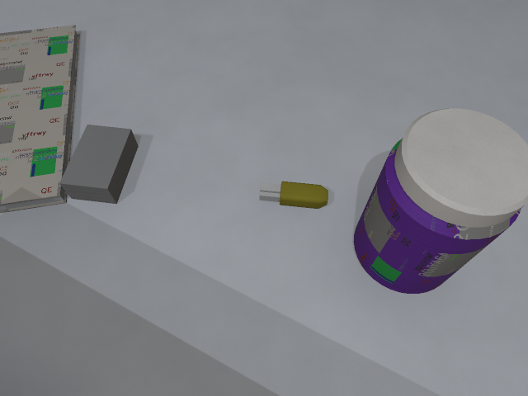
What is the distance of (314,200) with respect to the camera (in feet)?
0.92

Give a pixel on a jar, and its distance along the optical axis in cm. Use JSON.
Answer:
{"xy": [441, 199], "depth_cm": 17.1}

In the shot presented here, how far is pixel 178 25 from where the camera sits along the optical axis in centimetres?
40.0

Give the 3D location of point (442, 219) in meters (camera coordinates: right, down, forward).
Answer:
(0.081, 0.010, 0.179)

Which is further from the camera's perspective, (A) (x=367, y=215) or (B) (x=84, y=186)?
(B) (x=84, y=186)

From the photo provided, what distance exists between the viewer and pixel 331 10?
0.41 metres

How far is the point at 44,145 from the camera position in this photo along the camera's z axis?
30.5 centimetres

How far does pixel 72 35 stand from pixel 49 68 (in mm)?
47

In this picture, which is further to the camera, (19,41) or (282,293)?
(19,41)

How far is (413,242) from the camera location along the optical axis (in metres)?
0.20

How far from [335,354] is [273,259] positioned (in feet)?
0.23

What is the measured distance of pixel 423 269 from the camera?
216 mm

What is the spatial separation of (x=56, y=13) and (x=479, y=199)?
0.43m

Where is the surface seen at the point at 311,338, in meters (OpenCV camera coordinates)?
(0.029, 0.087, 0.243)

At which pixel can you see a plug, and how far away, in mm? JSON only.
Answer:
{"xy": [294, 194], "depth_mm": 280}

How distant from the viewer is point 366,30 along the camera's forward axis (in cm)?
39.7

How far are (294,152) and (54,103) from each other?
0.671 feet

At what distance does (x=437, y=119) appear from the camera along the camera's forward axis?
19.3 cm

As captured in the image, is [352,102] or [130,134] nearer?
[130,134]
